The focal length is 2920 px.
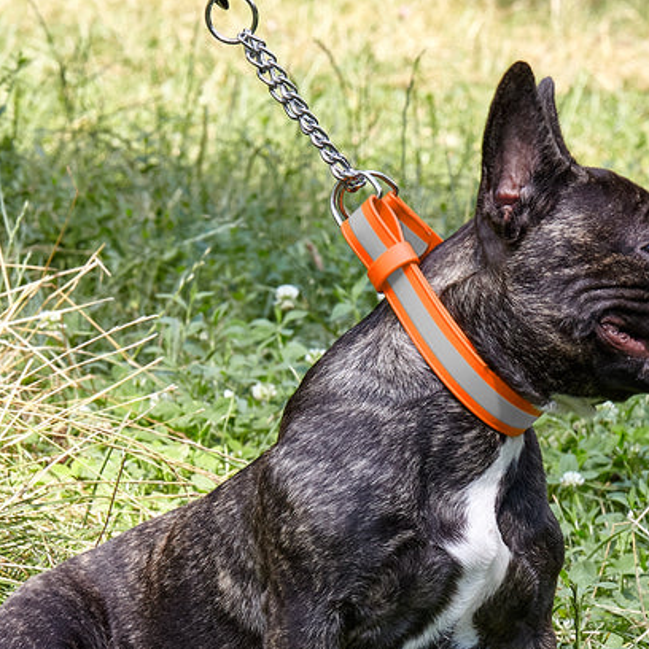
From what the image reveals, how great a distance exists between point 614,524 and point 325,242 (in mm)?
3197

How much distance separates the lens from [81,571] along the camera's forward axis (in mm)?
6711

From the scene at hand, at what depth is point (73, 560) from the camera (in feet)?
22.3

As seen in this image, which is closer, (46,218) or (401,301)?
(401,301)

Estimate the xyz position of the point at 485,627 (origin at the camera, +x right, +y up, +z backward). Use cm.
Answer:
(33, -61, -587)

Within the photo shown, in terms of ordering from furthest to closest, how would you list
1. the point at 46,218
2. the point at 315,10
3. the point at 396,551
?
the point at 315,10 → the point at 46,218 → the point at 396,551

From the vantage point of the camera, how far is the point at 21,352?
896 centimetres

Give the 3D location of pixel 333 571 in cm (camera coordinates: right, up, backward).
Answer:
(2, -48, -559)

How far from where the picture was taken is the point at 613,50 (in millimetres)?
19322

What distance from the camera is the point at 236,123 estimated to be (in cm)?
1430

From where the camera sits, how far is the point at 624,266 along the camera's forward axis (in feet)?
19.2

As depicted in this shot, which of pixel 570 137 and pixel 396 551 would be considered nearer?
pixel 396 551

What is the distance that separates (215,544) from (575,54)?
1276 centimetres

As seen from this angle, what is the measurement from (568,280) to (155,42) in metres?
10.7

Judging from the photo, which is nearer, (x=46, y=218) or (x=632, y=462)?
(x=632, y=462)

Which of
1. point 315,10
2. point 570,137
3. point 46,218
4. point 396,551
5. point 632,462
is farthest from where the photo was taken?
point 315,10

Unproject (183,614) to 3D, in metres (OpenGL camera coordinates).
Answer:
(-0.31, -0.64, -6.38)

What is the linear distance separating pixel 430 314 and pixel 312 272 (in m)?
5.16

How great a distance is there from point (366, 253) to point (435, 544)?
0.69 metres

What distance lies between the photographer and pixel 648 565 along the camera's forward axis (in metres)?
7.88

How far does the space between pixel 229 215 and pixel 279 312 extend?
80.9 inches

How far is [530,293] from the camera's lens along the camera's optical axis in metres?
5.77

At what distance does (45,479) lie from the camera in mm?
8397
